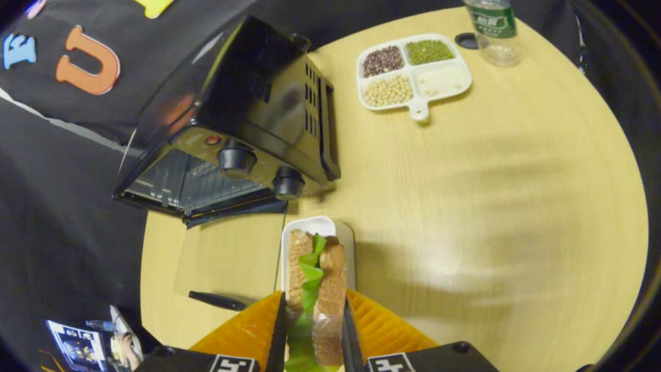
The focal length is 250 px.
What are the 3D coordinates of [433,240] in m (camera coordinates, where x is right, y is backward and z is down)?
(0.100, -0.215, 0.058)

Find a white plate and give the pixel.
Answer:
(319,228)

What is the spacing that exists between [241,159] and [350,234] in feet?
0.47

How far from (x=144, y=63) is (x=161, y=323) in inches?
32.28

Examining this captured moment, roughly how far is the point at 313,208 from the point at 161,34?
0.62m

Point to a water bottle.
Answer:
(483, 0)

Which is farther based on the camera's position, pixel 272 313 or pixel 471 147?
pixel 471 147

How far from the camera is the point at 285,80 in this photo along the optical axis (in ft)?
0.85

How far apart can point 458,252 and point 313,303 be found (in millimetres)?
154

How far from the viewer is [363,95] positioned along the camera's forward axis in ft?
1.02

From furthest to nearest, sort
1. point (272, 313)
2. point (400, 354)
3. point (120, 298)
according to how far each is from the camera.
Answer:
point (120, 298) → point (272, 313) → point (400, 354)

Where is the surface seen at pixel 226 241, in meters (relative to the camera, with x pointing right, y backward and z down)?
(-0.178, -0.382, 0.107)

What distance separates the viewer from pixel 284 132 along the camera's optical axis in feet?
0.76

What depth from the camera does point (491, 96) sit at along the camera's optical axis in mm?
223

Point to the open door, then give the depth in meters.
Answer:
[216, 252], 0.388 meters

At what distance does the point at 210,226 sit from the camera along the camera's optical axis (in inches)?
16.66

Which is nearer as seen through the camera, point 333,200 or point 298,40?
point 333,200

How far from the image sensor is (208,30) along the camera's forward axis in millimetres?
419

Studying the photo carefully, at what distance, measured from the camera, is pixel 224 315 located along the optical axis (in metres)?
0.33

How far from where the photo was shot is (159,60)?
460mm

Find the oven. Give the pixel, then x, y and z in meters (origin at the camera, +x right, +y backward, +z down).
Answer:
(246, 115), at (-0.071, -0.194, -0.070)
